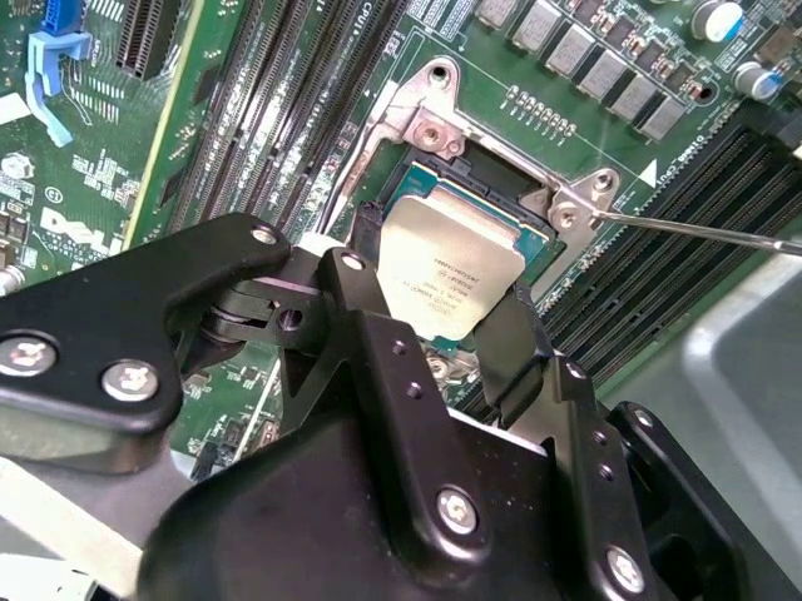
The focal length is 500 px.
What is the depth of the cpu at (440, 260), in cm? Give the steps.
Physical size: about 4.3 cm
Edge pixels: (381, 226), (501, 295)
Apparent size = sqrt((501 - 381)^2 + (295 - 226)^2) = 138 px
Distance from the camera = focal length * physical size / apparent size = 500 * 4.3 / 138 = 15.6 cm
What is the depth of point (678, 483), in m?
0.101
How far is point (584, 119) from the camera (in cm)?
13.2
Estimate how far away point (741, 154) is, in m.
0.136
